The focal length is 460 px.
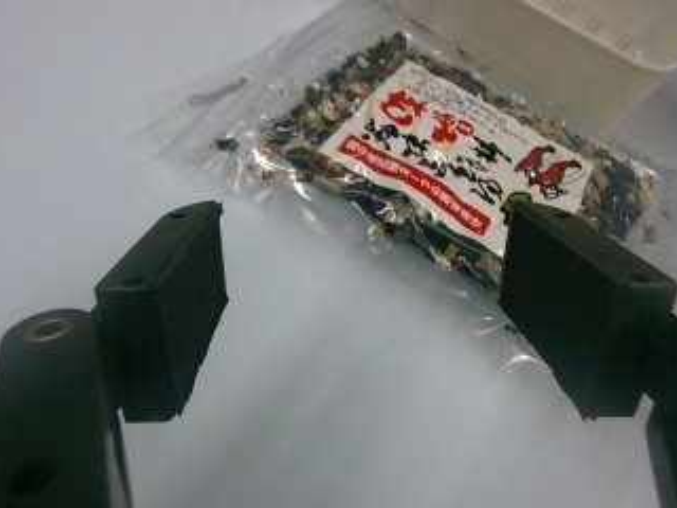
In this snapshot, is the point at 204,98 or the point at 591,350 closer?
the point at 591,350

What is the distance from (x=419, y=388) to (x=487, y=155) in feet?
0.41

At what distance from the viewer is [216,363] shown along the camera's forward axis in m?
0.16

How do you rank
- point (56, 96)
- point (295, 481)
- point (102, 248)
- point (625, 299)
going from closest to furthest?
point (625, 299) → point (295, 481) → point (102, 248) → point (56, 96)

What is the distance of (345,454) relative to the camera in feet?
0.50

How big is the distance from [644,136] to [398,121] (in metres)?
0.18

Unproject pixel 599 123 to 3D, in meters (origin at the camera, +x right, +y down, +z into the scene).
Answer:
(0.156, -0.078, 0.273)

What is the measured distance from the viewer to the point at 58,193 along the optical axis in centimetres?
18.6

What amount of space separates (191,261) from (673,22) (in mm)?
385

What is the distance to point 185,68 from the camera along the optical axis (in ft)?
0.79

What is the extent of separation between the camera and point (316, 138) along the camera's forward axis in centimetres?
21.5

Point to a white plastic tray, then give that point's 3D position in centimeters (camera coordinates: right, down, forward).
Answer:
[565, 41], at (12.6, -11.7, 25.2)

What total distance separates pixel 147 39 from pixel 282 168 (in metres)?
0.12

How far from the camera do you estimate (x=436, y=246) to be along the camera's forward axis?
19.4cm

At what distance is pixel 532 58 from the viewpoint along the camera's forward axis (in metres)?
0.27

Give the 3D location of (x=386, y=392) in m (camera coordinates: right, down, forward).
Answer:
(0.017, 0.051, 0.167)

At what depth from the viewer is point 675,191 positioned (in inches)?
10.19

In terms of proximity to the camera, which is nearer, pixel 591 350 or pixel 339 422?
pixel 591 350
